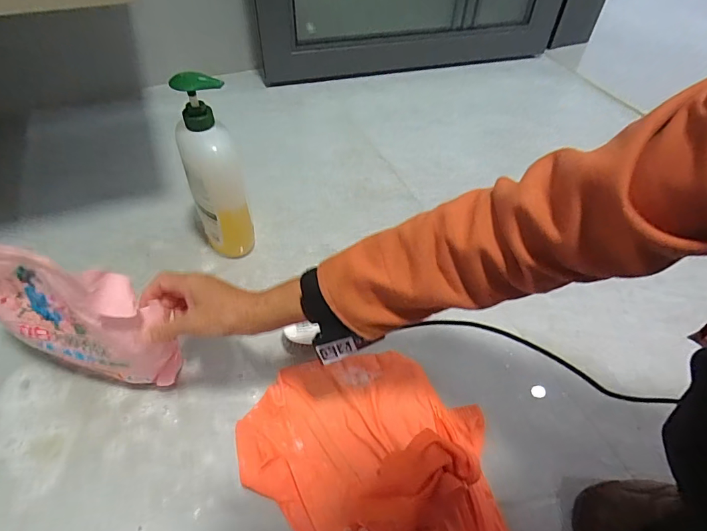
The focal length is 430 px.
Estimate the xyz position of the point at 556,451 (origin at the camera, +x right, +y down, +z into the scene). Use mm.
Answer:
(236, 216, 497)

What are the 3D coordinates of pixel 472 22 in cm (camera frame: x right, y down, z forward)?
(28.2, -57.7, 101.6)

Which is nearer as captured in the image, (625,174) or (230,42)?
(625,174)

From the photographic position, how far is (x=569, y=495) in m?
0.454

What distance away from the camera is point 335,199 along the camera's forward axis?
0.727 metres

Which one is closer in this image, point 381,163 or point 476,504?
point 476,504

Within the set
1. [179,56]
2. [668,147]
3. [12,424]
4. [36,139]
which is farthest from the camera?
[179,56]

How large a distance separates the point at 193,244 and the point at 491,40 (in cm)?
89.1

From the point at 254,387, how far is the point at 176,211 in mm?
342

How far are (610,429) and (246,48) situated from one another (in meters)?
0.977

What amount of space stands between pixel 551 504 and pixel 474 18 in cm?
100.8

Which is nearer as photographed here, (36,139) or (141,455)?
(141,455)

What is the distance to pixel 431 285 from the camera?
335 mm

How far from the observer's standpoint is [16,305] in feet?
1.474

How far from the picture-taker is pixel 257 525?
434mm

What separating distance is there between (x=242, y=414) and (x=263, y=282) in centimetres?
21.6

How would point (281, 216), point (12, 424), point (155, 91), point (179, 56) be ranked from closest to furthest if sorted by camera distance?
point (12, 424)
point (281, 216)
point (179, 56)
point (155, 91)

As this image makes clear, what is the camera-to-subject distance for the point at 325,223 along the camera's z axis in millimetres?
700

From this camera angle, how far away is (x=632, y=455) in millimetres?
476

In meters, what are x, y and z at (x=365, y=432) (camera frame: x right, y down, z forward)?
(0.013, 0.190, 0.488)

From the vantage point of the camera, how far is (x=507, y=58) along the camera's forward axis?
1121 mm

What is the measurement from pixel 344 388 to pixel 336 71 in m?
0.781

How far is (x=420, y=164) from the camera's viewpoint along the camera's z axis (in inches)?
31.43
